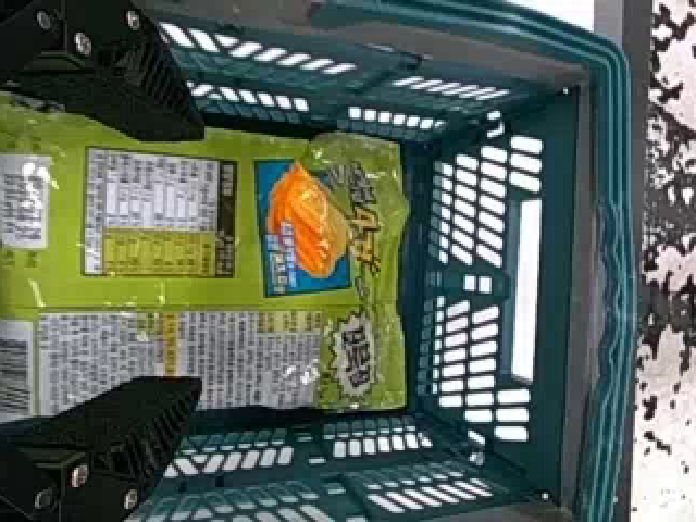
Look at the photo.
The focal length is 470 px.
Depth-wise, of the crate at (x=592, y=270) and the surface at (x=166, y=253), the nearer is the crate at (x=592, y=270).
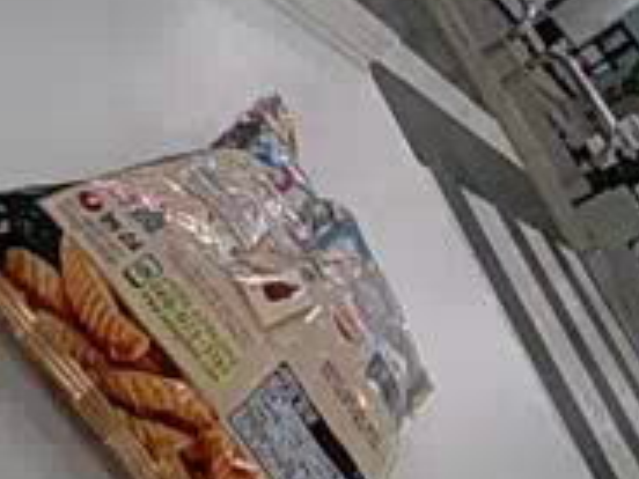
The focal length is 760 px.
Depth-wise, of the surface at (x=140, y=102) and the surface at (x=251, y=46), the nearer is the surface at (x=140, y=102).
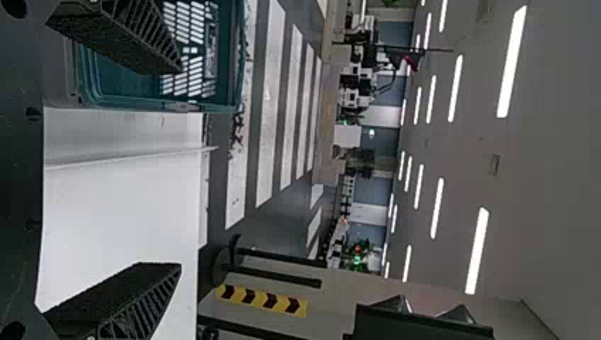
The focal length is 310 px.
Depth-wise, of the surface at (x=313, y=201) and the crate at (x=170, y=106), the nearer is the crate at (x=170, y=106).
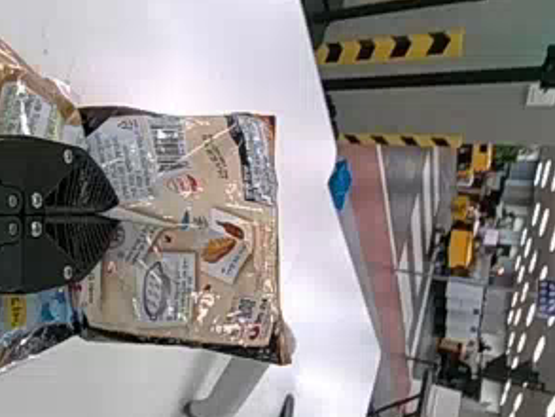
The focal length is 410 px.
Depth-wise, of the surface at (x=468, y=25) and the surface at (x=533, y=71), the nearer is the surface at (x=533, y=71).
